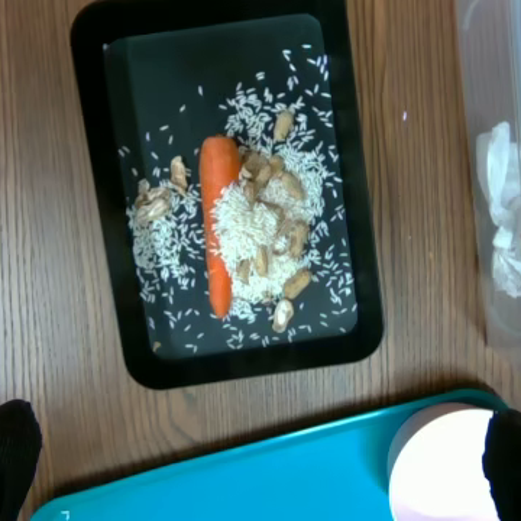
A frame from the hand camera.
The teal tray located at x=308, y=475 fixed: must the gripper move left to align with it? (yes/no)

No.

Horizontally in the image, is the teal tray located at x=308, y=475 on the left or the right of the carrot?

Right.

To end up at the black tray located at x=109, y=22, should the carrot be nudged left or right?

Left.

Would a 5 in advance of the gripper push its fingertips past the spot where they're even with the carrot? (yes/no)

No.

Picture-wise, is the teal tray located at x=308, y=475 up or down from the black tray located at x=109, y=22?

Down.

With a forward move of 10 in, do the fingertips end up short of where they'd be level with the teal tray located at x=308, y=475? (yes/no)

No.

